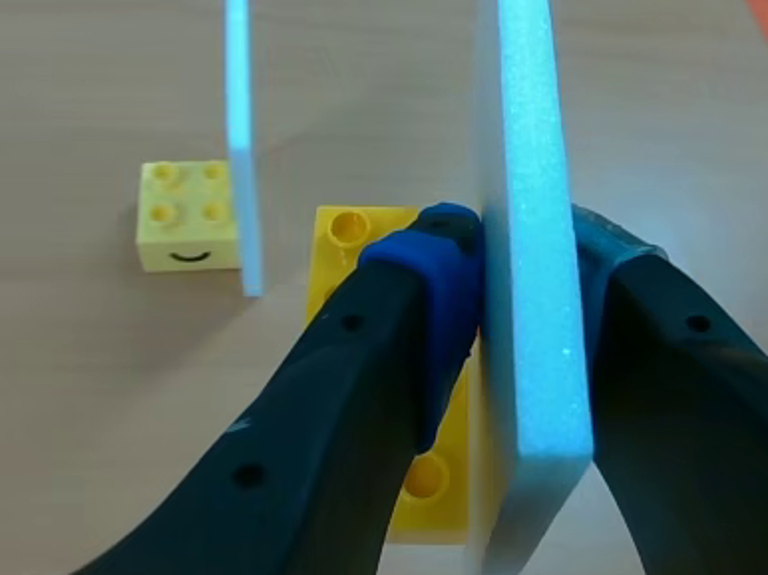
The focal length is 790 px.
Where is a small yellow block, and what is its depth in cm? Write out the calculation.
Location: (188, 233)
Endpoints: (187, 162), (187, 269)
Span in pixels = 269 − 162 = 107 px
True span ≈ 3.5 cm
Depth = focal length × true span / span in pixels = 790 × 3.5 / 107 = 25.8 cm
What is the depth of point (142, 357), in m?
0.24
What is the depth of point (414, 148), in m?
0.30
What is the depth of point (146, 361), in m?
0.24
